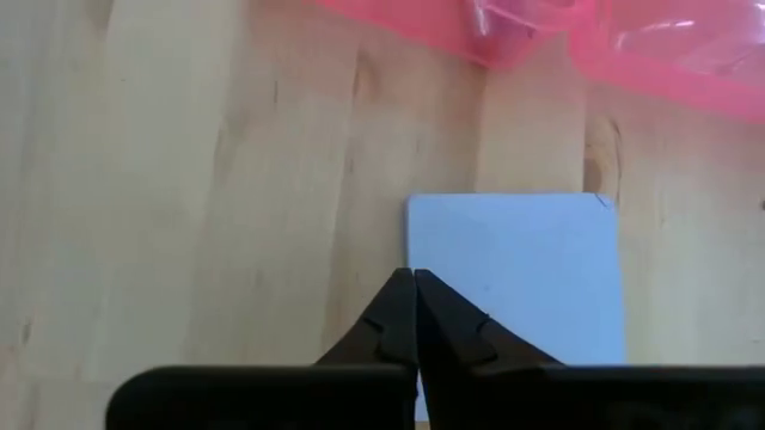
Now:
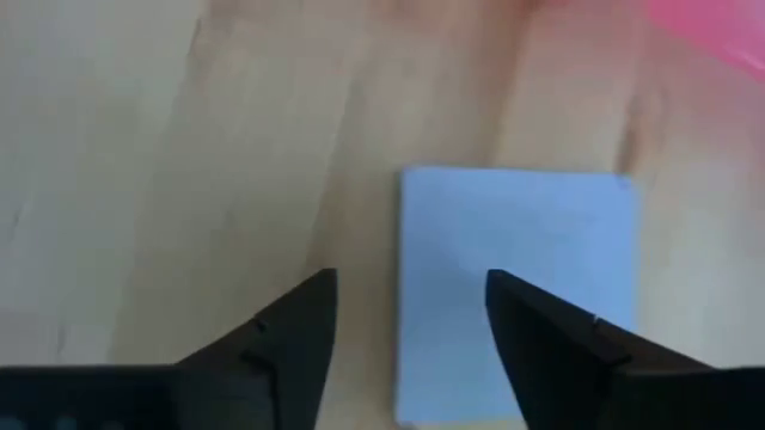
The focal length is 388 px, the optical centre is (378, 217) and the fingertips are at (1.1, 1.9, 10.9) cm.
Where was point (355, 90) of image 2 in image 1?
[350, 150]
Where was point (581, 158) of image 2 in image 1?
[553, 182]
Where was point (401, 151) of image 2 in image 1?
[396, 189]
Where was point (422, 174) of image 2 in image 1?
[423, 201]
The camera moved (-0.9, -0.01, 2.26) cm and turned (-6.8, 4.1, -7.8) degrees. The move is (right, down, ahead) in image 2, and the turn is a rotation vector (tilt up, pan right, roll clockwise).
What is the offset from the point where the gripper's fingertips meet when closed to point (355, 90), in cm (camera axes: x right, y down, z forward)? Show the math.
Match in image 1: (350, 150)
Lens distortion: small
Without the rotation = (350, 150) rotated by (6.8, -4.1, 7.8) degrees = (334, 96)
Disparity in x = 334 - 355 = -21 px
Pixels from centre = 334 - 378 = -44 px
Depth = (focal length × move right - pixels from centre × move ahead) / disparity = (388 × (-0.9) - (-44) × 2.26) / (-21) = (-349.2 - (-99.44)) / (-21) = -249.76 / (-21) = 11.9 cm
Right of the camera = (x - centre x) × depth / focal length = (355 - 378) × 11.9 / 388 = -0.7 cm
Down from the camera = (y - centre y) × depth / focal length = (90 - 217) × 11.9 / 388 = -3.9 cm
From the fingertips = (right, down, depth) - fingertips = (-0.7, -3.9, 11.9) - (1.1, 1.9, 10.9) = (-1.8, -5.8, 1.0) cm
Would closing now pinch that exact spot? no
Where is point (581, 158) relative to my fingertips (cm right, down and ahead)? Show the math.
Match in image 1: (553, 182)
Lens distortion: small
Without the rotation = (553, 182) rotated by (6.8, -4.1, 7.8) degrees = (529, 159)
Disparity in x = 529 - 581 = -52 px
Pixels from centre = 529 - 378 = 151 px
Depth = (focal length × move right - pixels from centre × move ahead) / disparity = (388 × (-0.9) - 151 × 2.26) / (-52) = (-349.2 - 341.26) / (-52) = -690.46 / (-52) = 13.3 cm
Right of the camera = (x - centre x) × depth / focal length = (581 - 378) × 13.3 / 388 = 7.0 cm
Down from the camera = (y - centre y) × depth / focal length = (158 - 217) × 13.3 / 388 = -2.0 cm
From the fingertips = (right, down, depth) - fingertips = (7.0, -2.0, 13.3) - (1.1, 1.9, 10.9) = (5.9, -3.9, 2.4) cm
Would closing now pinch that exact spot? no
